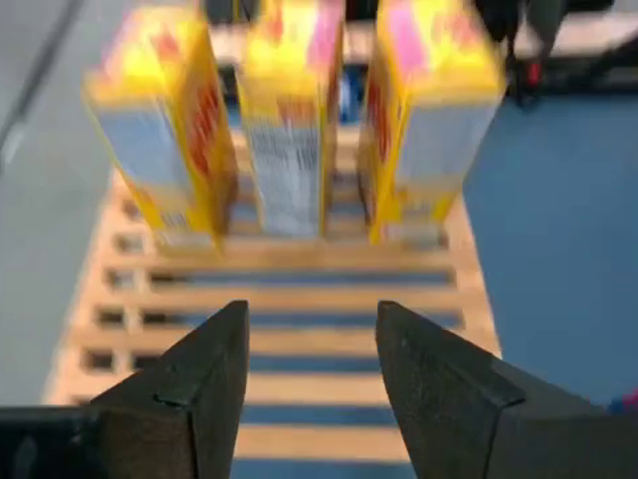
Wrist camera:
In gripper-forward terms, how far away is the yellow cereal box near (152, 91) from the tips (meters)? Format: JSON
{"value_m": 0.098}

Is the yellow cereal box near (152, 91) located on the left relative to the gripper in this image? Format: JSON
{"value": true}

